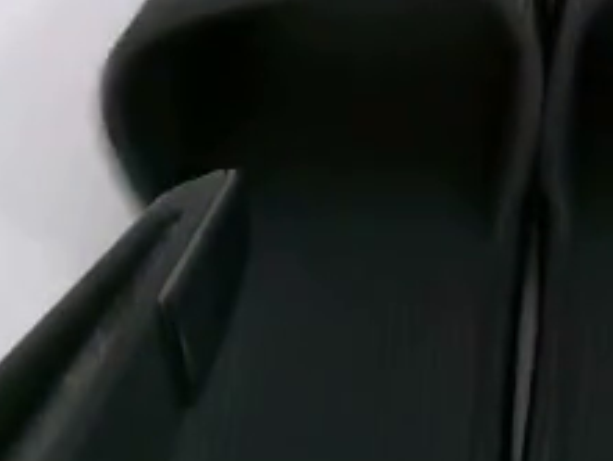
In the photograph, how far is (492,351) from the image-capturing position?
0.206 m

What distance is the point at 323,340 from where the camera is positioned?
219 millimetres

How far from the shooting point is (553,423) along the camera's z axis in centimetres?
19.5

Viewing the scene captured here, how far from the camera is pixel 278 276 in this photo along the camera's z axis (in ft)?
0.755

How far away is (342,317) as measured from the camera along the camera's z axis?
220mm

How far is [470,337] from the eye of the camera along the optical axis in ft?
0.687

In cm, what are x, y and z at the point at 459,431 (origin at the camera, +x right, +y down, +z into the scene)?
(3.4, 4.5, 20.0)

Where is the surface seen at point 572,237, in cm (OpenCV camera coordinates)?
(6.4, 0.1, 21.2)

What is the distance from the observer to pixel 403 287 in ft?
0.720

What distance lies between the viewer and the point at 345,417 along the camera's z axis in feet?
0.685

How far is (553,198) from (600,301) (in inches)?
1.13

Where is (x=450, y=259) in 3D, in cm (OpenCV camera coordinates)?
(3.5, 0.7, 21.9)

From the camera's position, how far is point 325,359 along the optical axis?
0.710 ft
